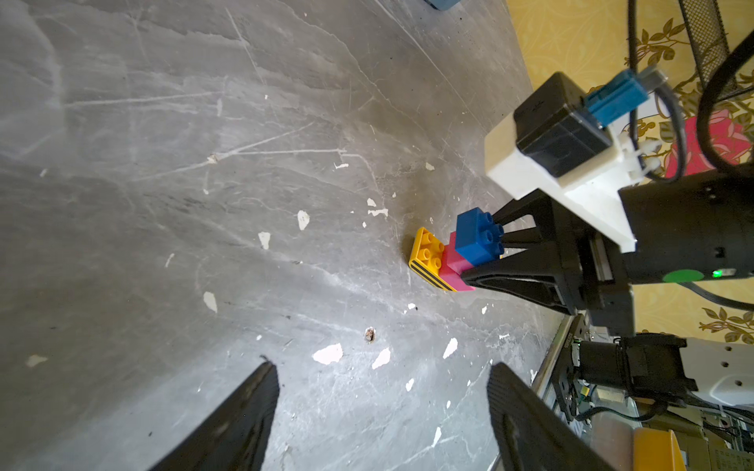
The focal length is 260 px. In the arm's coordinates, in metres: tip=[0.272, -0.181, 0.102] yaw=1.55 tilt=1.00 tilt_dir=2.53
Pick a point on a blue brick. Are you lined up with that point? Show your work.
Blue brick: at (475, 236)
Going straight down, the gripper lands at: (282, 353)
Error right in the image: about 0.105 m
Error up in the image: about 0.071 m
Image right, in the arm's axes = (cos(yaw), sin(yaw)) = (cos(1.55), sin(1.55)) = (0.021, 1.000)
Image up, in the arm's axes = (-sin(yaw), cos(yaw)) = (-1.000, 0.021)
Move = error right * image right + error up * image up = 0.105 * (0.021, 1.000) + 0.071 * (-1.000, 0.021) = (-0.069, 0.106) m
New position = tip + move = (0.272, -0.181) + (-0.069, 0.106) = (0.203, -0.075) m
Distance to move = sqrt((-0.069)^2 + 0.106^2) = 0.126 m
Lined up (within 0.02 m)? 0.126 >= 0.02, so no
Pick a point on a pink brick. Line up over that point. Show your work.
Pink brick: at (452, 259)
Going straight down, the gripper lands at: (282, 353)
Error right in the image: about 0.120 m
Error up in the image: about 0.062 m
Image right, in the arm's axes = (cos(yaw), sin(yaw)) = (cos(1.55), sin(1.55)) = (0.021, 1.000)
Image up, in the arm's axes = (-sin(yaw), cos(yaw)) = (-1.000, 0.021)
Move = error right * image right + error up * image up = 0.120 * (0.021, 1.000) + 0.062 * (-1.000, 0.021) = (-0.059, 0.121) m
New position = tip + move = (0.272, -0.181) + (-0.059, 0.121) = (0.213, -0.060) m
Distance to move = sqrt((-0.059)^2 + 0.121^2) = 0.135 m
Lined up before the move (within 0.02 m)? 0.135 >= 0.02, so no
